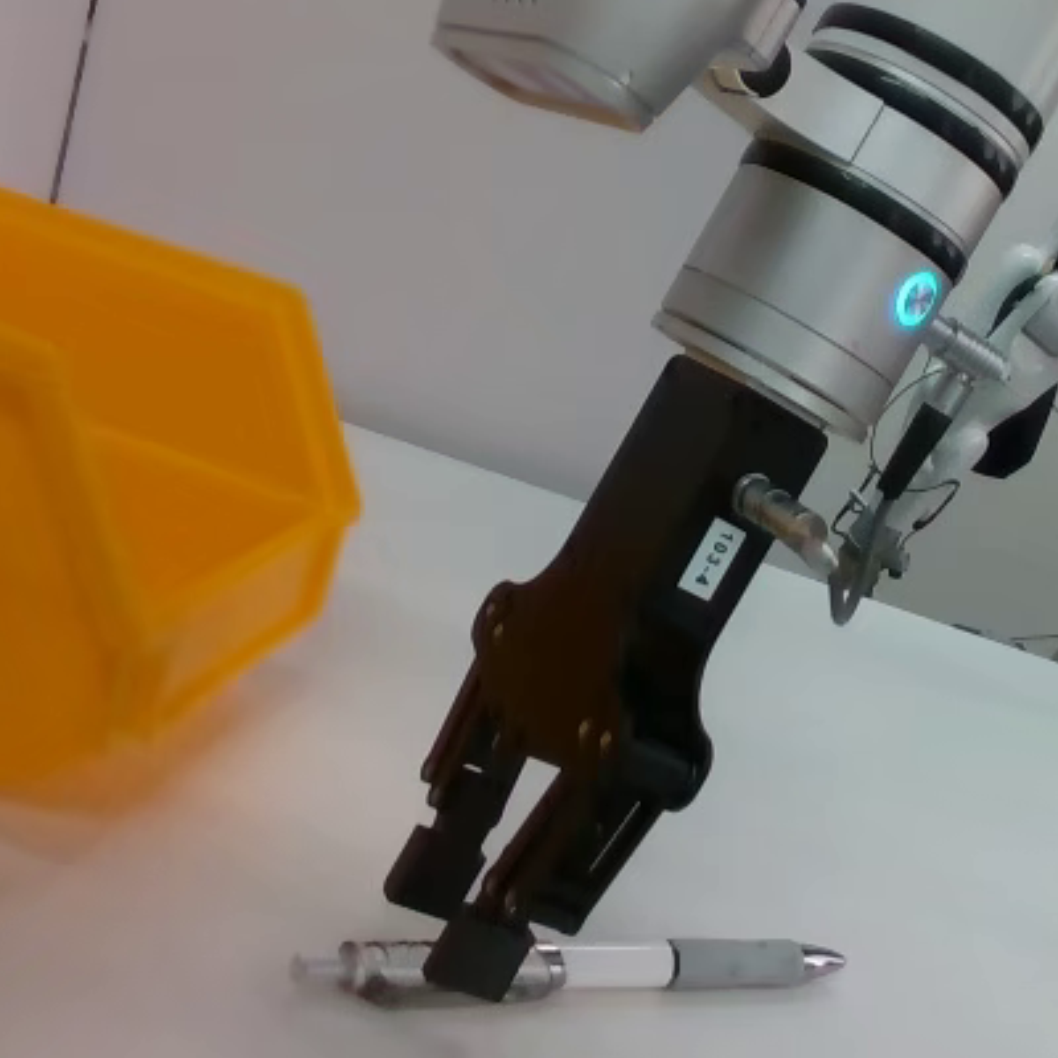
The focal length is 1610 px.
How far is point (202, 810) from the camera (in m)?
0.424
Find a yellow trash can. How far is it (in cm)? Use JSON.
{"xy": [115, 538], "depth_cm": 36.6}
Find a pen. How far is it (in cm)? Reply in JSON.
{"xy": [591, 969], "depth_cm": 40.4}
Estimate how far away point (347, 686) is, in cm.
51.9
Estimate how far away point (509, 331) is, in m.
0.812
